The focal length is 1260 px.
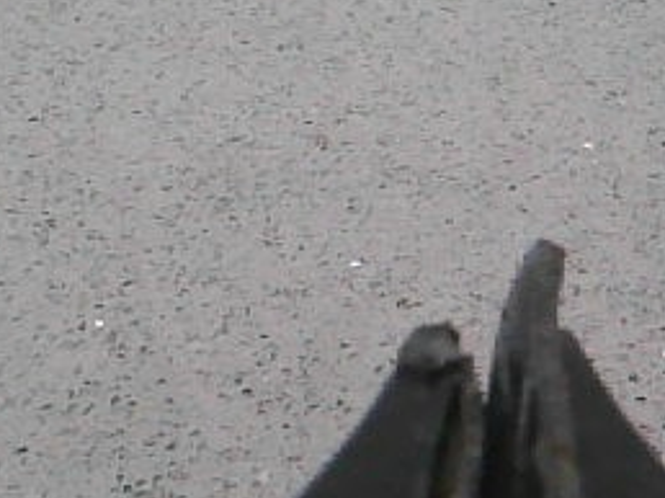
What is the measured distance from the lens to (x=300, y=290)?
367 millimetres

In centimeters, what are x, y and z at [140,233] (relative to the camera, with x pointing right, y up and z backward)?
(-5.7, 0.5, -39.1)

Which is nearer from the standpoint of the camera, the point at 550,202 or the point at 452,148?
the point at 550,202

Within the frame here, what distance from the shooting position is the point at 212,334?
13.98 inches

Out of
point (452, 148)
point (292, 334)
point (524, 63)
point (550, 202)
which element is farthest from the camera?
point (524, 63)

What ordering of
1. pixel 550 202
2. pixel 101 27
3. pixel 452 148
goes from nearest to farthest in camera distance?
pixel 550 202 → pixel 452 148 → pixel 101 27

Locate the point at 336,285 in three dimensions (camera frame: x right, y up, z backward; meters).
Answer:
(0.001, -0.010, -0.368)

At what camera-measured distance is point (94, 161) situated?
41.9 cm

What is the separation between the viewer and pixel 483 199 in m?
0.394

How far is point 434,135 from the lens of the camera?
0.422m

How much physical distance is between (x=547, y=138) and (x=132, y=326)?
0.490 feet

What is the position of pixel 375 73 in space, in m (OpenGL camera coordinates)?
(0.015, 0.063, -0.453)

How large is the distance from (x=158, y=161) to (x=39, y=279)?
0.061 m

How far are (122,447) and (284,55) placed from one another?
0.605 ft

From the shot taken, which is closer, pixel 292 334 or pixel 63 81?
pixel 292 334

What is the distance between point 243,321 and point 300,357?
0.073 feet

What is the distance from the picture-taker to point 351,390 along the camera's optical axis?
336 mm

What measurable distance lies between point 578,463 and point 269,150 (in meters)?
0.334

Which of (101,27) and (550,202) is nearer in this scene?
(550,202)

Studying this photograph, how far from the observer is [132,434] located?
1.081 feet

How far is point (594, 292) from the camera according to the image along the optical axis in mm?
358

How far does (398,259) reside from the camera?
375 mm
